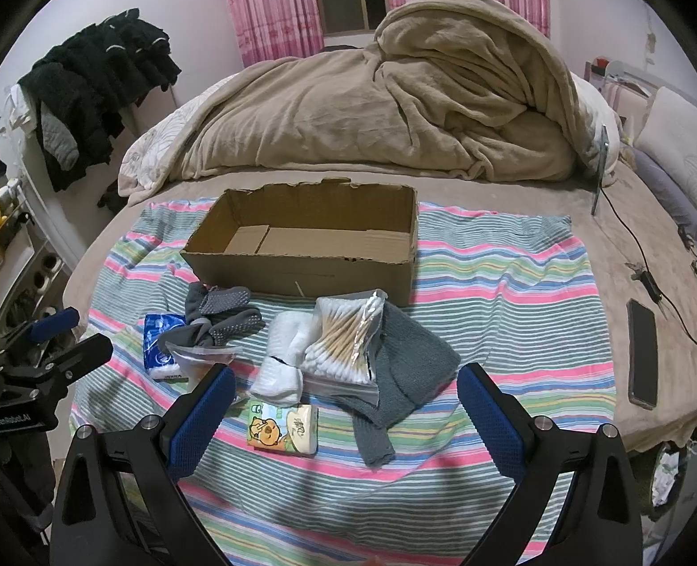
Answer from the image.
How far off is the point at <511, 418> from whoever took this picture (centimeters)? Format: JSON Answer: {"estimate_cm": 6.8}
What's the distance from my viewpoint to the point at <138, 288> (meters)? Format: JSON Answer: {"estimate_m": 0.355}
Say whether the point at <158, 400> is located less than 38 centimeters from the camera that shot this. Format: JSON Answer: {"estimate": true}
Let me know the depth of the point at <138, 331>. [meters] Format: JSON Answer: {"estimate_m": 0.262}
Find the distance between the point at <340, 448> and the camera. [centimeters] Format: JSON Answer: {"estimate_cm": 21.1}
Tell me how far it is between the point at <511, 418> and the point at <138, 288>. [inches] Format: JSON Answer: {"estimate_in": 19.4}
